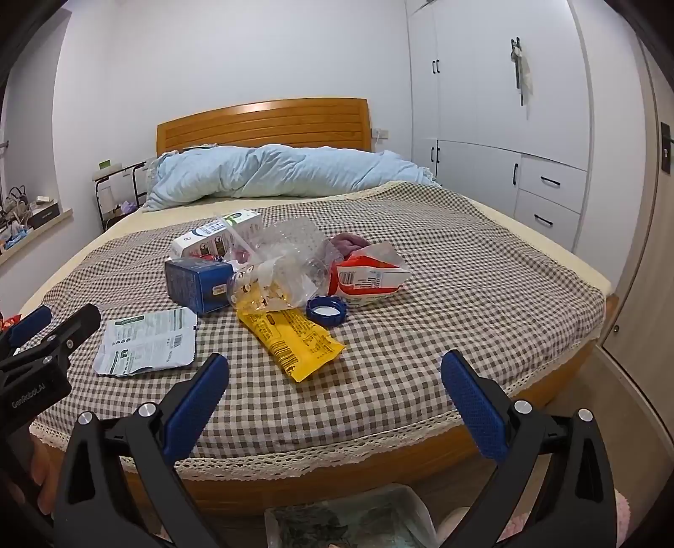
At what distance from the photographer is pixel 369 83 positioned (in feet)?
5.722

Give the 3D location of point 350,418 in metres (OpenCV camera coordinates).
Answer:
(0.014, 0.132, 0.221)

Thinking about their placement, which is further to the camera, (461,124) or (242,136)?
(242,136)

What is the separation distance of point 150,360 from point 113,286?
13.93 inches

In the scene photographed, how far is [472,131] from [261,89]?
5.258 ft

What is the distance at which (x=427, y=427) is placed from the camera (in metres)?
0.234

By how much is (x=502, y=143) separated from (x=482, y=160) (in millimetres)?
216

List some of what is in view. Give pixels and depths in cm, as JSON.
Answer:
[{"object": "yellow wrapper", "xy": [291, 342], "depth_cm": 27.5}, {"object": "blue cap", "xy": [326, 310], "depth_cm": 33.6}]

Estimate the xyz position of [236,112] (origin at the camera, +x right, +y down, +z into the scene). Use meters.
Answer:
(-0.770, -1.290, 1.603)

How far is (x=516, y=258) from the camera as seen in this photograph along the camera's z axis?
0.491 m

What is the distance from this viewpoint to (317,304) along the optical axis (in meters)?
0.348

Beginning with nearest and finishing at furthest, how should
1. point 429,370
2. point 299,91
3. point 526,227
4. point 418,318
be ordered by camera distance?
point 429,370
point 418,318
point 526,227
point 299,91

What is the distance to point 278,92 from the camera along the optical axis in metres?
1.645

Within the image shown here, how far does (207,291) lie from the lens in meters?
0.322

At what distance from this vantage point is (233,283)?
31.2 centimetres

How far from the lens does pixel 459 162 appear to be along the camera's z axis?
5.050 ft

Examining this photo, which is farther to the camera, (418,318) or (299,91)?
(299,91)

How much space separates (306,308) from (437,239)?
39.7cm
